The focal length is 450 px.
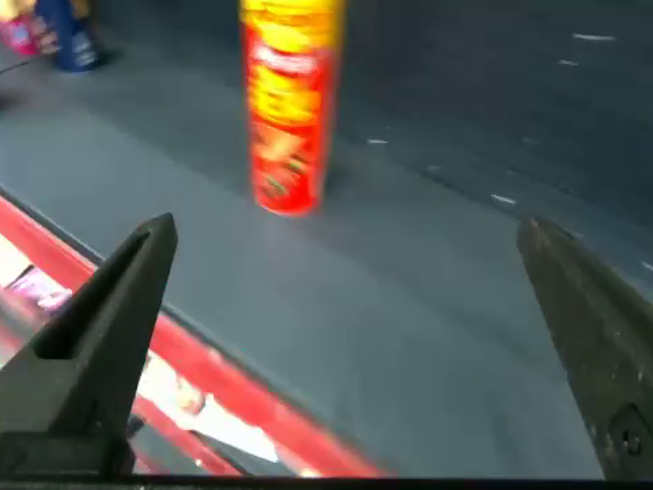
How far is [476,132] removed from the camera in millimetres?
436

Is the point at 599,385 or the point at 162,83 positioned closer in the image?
the point at 599,385

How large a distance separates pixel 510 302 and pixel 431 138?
0.184 m

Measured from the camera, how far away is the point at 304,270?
15.48 inches

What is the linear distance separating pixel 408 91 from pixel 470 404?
0.297 m

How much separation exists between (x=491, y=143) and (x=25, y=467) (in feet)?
1.453

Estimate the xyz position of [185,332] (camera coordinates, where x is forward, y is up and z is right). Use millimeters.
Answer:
(343, -69, -109)

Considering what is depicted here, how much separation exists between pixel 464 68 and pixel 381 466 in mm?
338

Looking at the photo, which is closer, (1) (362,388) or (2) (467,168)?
(1) (362,388)

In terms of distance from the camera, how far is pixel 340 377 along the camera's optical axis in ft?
1.091

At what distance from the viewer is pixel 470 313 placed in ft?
1.256

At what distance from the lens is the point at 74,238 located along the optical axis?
38.9 centimetres

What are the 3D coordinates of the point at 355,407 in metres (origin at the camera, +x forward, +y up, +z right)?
(0.319, -0.117, 0.021)

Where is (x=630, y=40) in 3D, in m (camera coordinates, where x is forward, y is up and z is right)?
(0.328, 0.148, 0.219)

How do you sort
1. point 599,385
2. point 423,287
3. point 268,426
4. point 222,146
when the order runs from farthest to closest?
point 222,146 > point 423,287 > point 268,426 > point 599,385

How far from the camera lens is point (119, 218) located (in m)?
0.409

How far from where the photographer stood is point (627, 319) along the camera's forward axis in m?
0.089

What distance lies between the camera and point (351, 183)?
473mm

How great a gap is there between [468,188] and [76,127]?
43.5cm

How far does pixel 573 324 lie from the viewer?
3.91 inches

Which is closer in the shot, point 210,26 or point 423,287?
point 423,287

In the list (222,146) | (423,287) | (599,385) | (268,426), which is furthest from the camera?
(222,146)

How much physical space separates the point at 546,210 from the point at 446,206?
0.093m
